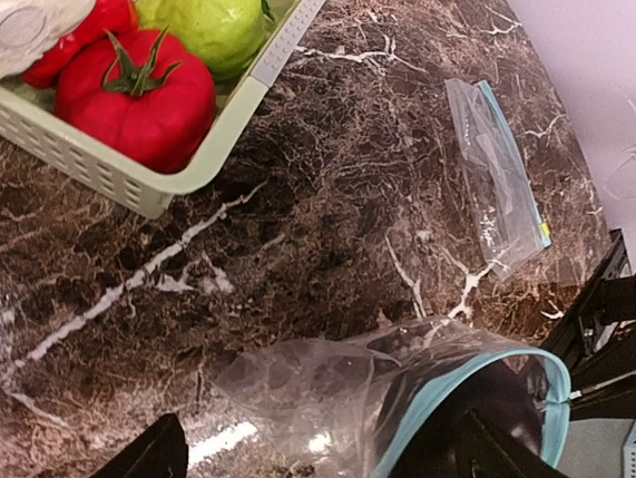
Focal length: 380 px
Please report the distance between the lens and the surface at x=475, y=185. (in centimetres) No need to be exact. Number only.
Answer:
33
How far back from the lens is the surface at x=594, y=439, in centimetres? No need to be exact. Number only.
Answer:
40
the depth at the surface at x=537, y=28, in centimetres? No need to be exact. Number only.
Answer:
54
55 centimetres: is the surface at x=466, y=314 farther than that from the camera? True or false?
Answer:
False
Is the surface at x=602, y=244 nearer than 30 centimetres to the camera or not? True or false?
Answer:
False
